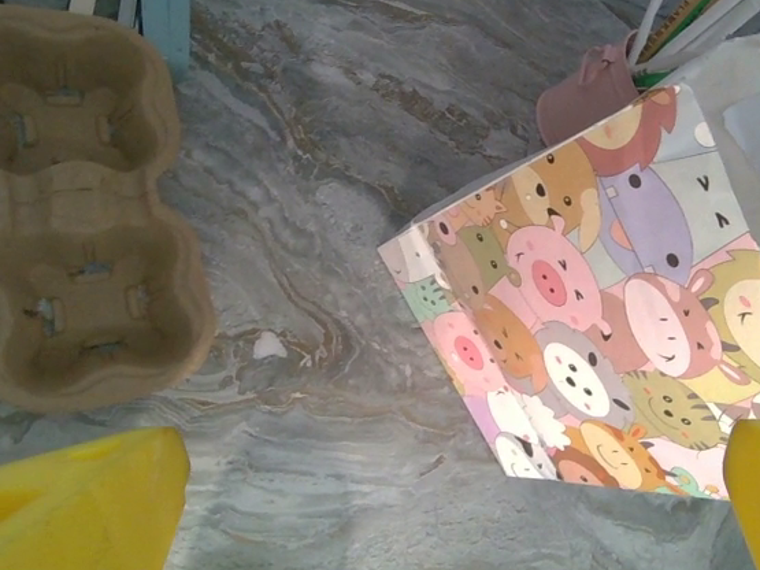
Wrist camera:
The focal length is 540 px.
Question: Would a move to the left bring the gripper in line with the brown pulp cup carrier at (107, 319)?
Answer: yes

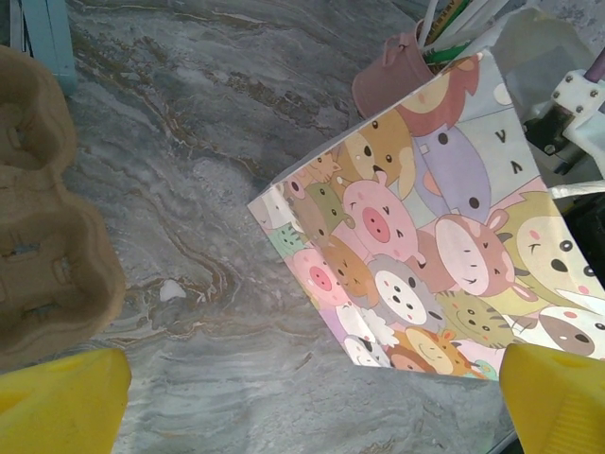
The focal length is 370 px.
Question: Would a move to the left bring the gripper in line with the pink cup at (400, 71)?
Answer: no

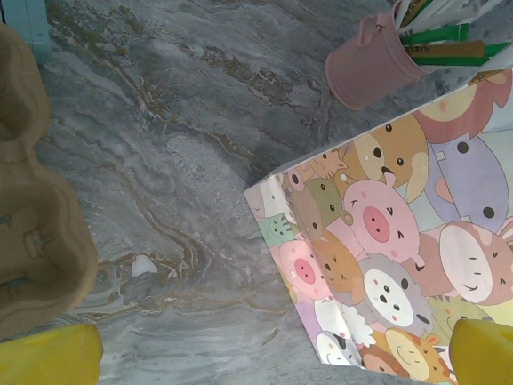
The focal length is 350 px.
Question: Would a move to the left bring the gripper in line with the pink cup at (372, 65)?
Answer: no

